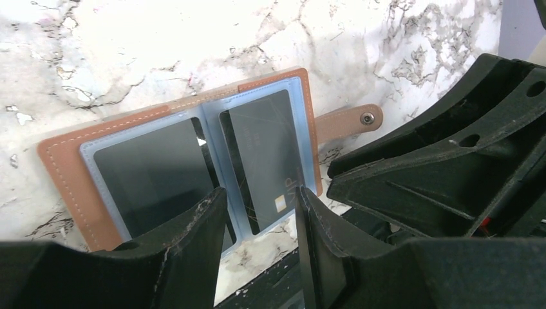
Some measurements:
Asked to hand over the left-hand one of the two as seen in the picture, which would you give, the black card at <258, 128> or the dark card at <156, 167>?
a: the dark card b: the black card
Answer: a
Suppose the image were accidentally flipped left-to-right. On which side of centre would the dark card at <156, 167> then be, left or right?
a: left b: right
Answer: b
